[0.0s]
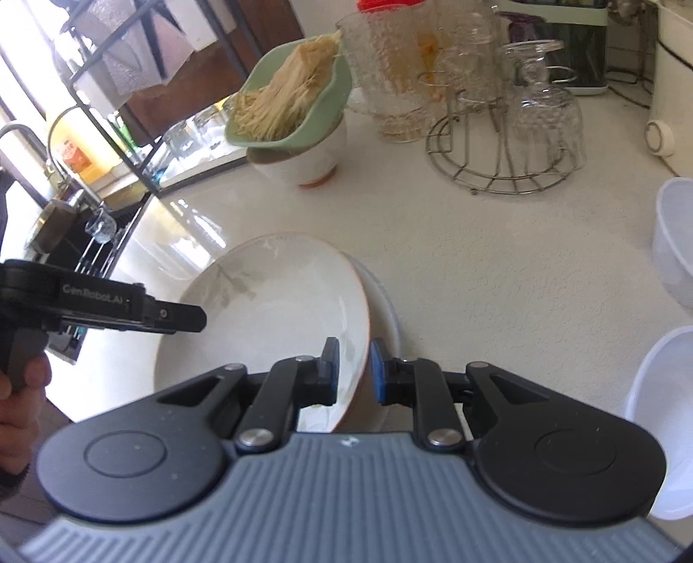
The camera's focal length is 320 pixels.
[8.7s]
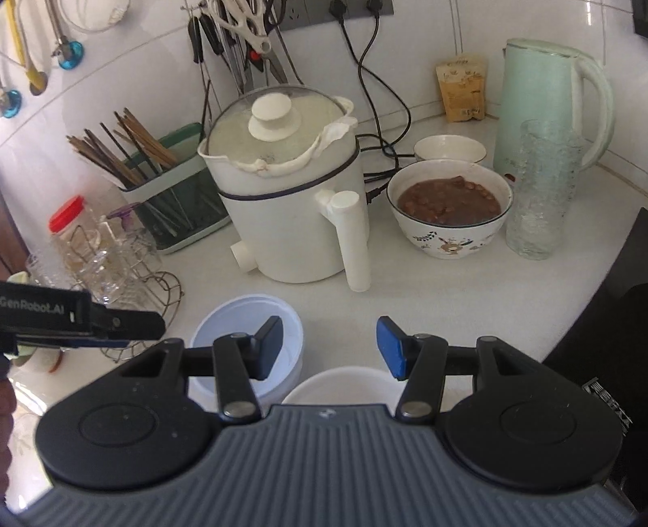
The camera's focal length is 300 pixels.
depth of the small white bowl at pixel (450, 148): 43.7cm
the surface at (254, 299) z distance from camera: 29.8cm
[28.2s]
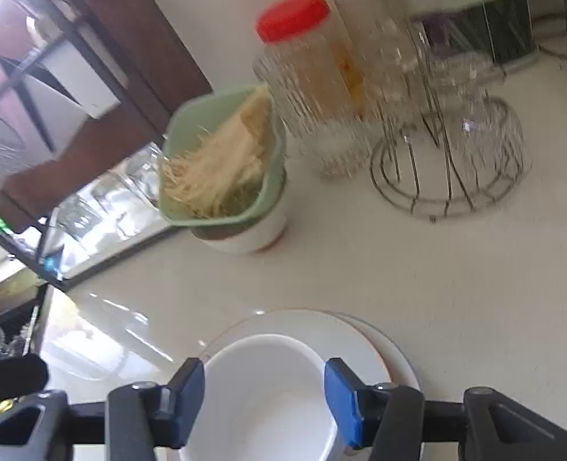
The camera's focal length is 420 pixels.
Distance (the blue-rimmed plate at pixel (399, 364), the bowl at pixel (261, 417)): 10.9cm
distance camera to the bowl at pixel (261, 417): 29.3cm
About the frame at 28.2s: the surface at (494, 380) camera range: 27.5cm
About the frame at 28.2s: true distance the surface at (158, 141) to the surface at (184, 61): 11.9cm
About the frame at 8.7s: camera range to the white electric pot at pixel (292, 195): 27.1cm
